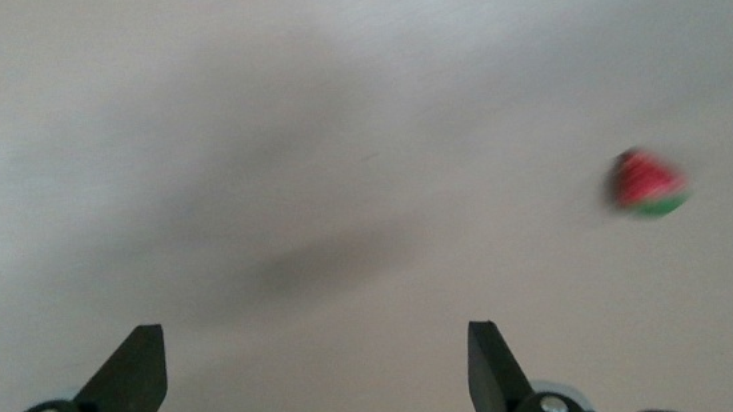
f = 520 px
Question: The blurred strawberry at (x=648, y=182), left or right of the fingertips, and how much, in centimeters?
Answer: From here, 18.1 centimeters right.

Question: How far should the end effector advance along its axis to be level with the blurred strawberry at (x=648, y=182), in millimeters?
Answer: Still 130 millimeters.

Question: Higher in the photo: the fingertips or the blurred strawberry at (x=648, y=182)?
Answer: The blurred strawberry at (x=648, y=182) is higher in the photo.

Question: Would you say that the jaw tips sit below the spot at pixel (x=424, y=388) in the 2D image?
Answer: No.

